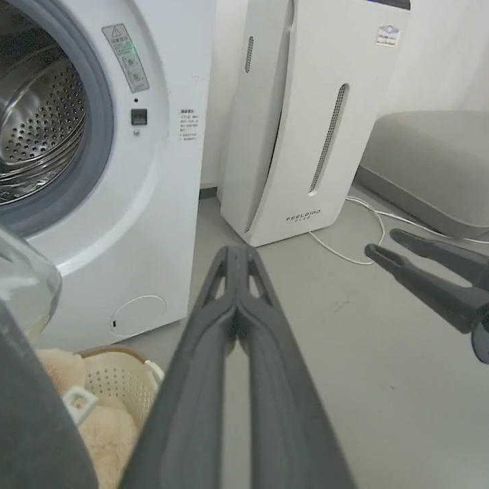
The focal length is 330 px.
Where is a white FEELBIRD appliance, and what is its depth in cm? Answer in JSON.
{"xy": [320, 43], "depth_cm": 70.0}
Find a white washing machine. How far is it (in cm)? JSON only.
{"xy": [92, 174], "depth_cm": 47.0}
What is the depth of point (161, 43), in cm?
40.2
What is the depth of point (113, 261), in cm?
55.6
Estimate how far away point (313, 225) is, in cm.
111.1
